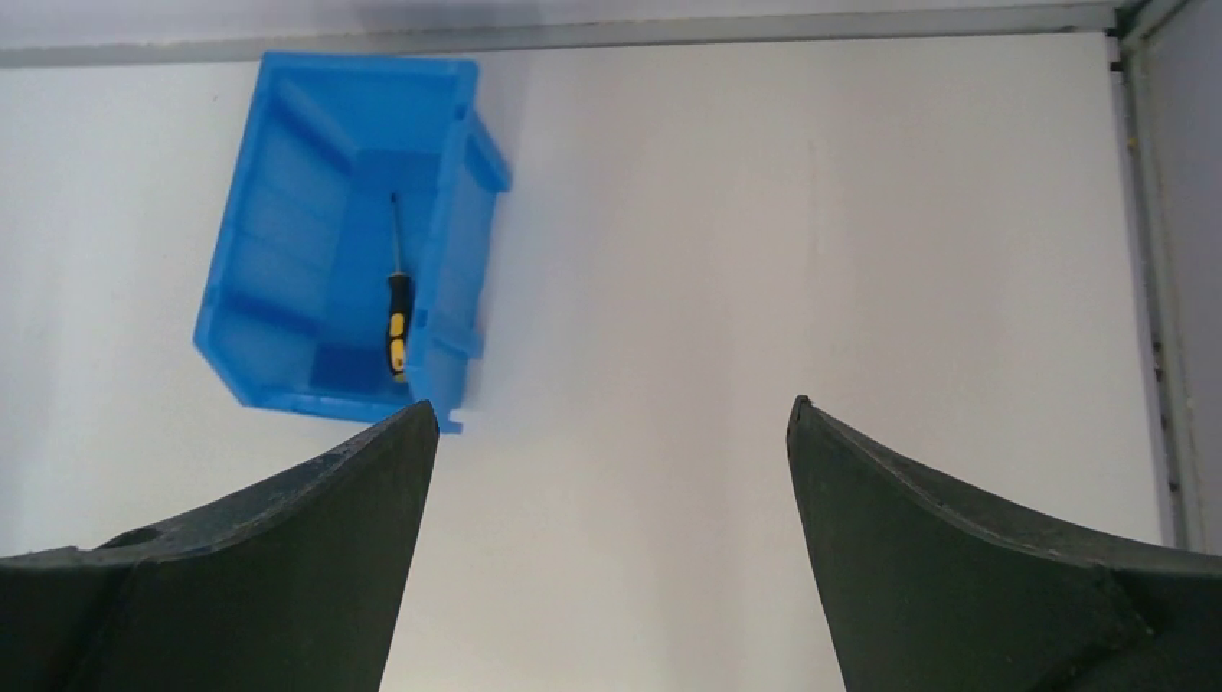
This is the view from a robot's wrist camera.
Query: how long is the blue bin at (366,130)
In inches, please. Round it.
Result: ~10 in
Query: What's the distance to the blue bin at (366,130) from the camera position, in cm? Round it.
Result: ~49 cm
